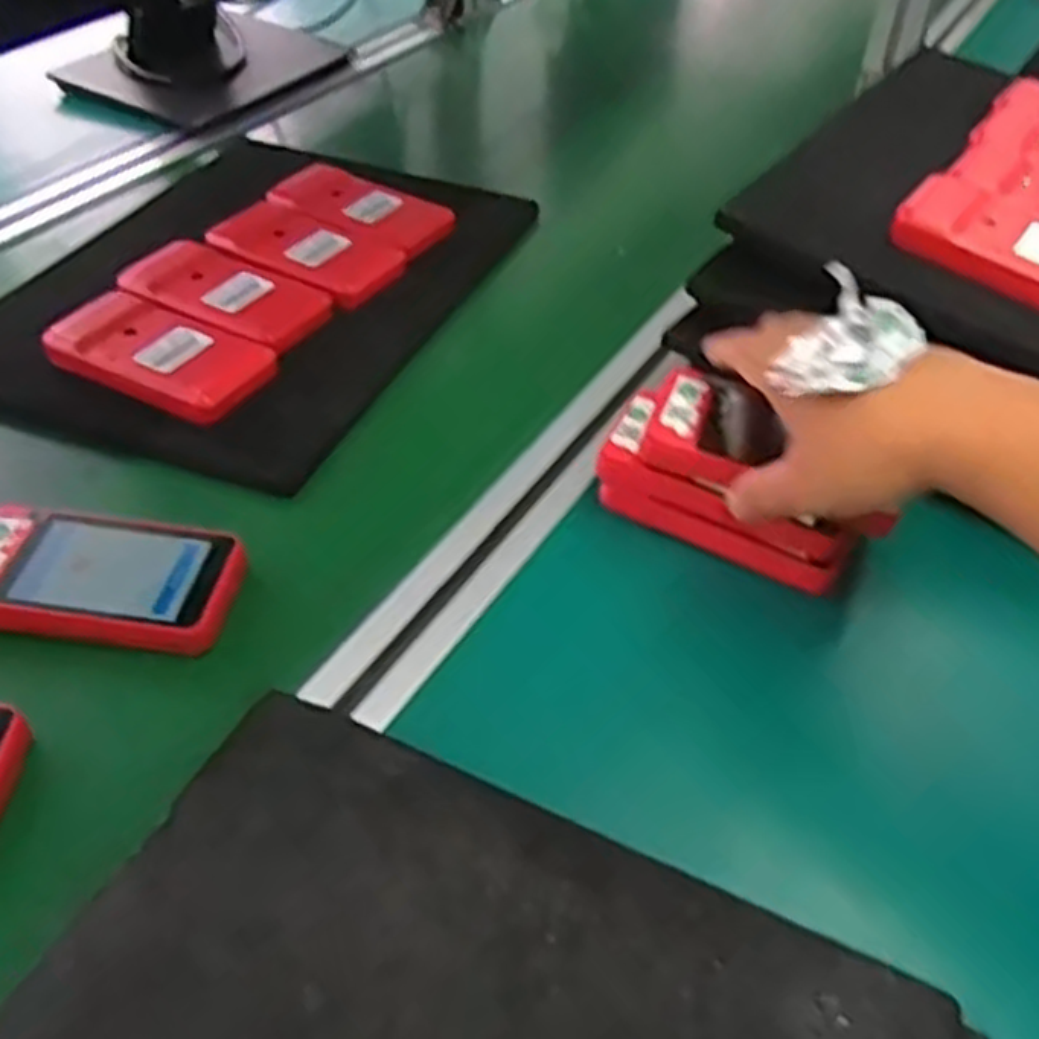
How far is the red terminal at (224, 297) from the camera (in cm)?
62.6
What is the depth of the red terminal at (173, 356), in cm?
58.2
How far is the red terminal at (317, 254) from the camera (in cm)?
67.1
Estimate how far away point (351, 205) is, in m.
0.703
